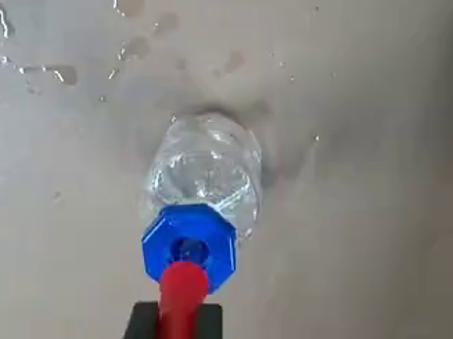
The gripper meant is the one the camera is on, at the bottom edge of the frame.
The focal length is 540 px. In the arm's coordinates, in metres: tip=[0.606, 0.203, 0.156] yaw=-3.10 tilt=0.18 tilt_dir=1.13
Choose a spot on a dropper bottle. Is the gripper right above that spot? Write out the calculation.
Dropper bottle: pixel (204, 170)
Where the gripper would land: (194, 267)
Gap right in the picture: about -0.002 m
Gap up in the picture: about 0.018 m
Picture right, in the arm's axes = (cos(yaw), sin(yaw)) = (cos(-3.10), sin(-3.10)) = (-0.999, -0.042)
Picture up, in the arm's axes = (-sin(yaw), cos(yaw)) = (0.042, -0.999)
Move = gap right * picture right + gap up * picture up = -0.002 * (-0.999, -0.042) + 0.018 * (0.042, -0.999) = (0.003, -0.018) m
New position = tip + move = (0.606, 0.203) + (0.003, -0.018) = (0.609, 0.185) m
Length of the move = sqrt(0.003^2 + (-0.018)^2) = 0.018 m
Lined up (within 0.02 m)? 0.018 < 0.02, so yes
